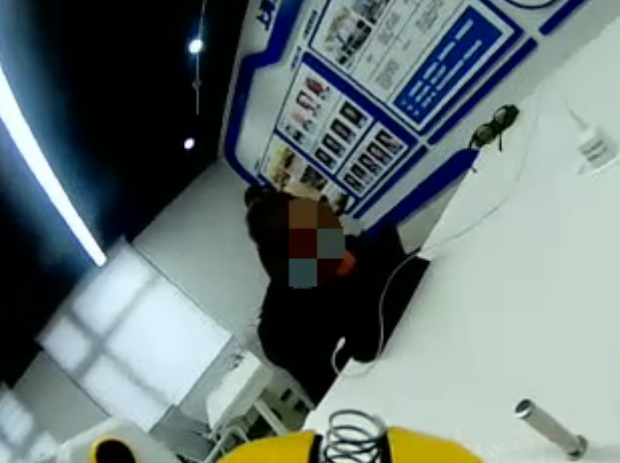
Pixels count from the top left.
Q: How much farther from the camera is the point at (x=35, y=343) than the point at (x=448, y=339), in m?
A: 3.57 m
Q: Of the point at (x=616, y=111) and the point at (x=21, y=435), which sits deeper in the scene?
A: the point at (x=21, y=435)
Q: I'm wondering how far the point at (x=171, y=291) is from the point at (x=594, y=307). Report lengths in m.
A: 4.77 m
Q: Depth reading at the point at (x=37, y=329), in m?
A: 4.12 m
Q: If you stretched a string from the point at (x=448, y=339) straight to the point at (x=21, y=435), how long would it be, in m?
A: 5.19 m
